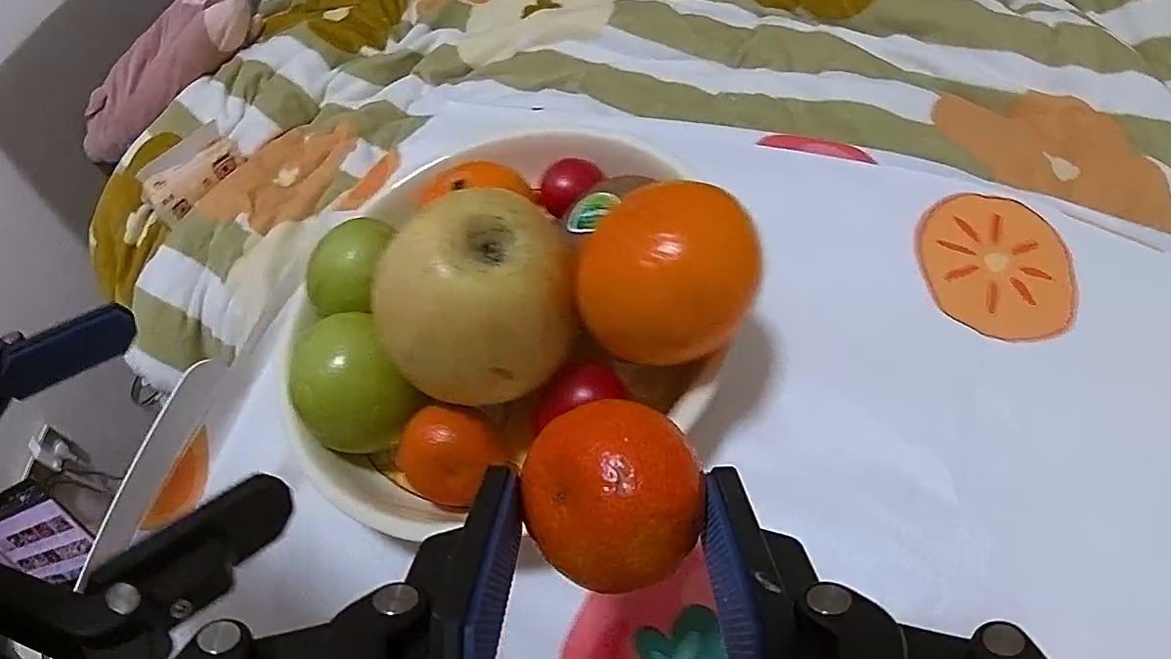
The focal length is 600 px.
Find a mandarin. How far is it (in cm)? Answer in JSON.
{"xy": [611, 494], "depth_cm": 10.5}
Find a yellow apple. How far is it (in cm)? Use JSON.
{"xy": [473, 300], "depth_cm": 17.2}
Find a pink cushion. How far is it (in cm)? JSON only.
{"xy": [163, 54], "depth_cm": 72.7}
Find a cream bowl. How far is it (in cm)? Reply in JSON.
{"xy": [305, 447], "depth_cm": 21.0}
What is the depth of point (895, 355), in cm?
21.3
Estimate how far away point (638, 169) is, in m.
0.257
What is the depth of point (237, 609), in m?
0.210
